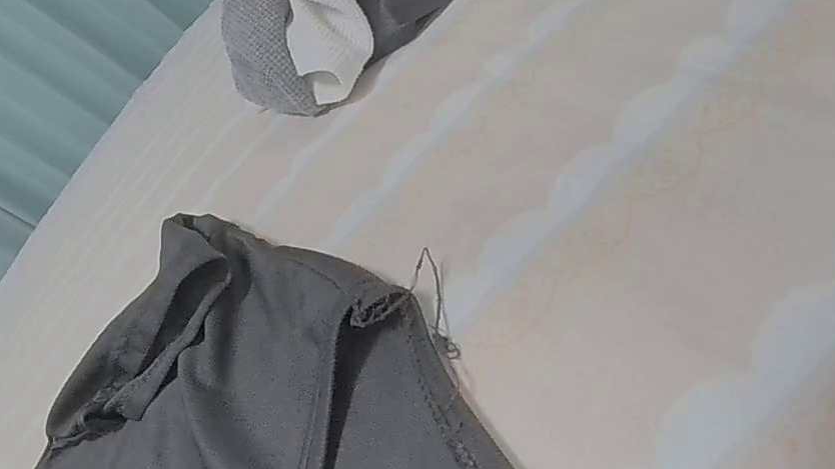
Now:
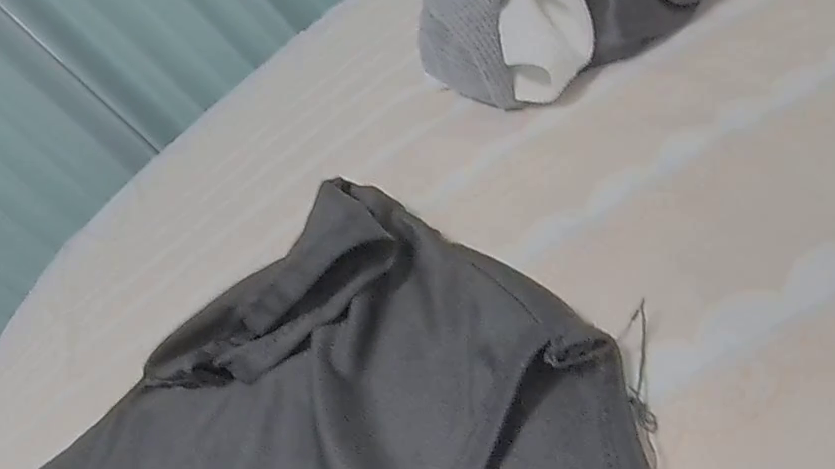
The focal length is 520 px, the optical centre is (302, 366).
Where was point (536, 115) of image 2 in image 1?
[337, 114]
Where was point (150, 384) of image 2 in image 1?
[57, 446]
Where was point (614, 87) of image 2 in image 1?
[397, 71]
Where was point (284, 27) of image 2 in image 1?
[131, 81]
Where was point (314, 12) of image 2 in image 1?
[155, 61]
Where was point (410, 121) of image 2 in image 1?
[239, 146]
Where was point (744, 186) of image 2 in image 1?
[508, 126]
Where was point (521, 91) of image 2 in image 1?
[320, 96]
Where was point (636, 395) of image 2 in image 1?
[437, 331]
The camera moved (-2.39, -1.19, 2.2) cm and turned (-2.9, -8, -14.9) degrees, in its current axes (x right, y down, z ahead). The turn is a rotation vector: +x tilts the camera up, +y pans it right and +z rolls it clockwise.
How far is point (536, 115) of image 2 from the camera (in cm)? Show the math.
In image 1: (337, 114)
Lens distortion: too large to triangulate
Depth by eye ≈ 23.1 cm
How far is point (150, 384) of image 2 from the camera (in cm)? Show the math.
In image 1: (57, 446)
Lens distortion: too large to triangulate
Depth by eye ≈ 31.0 cm
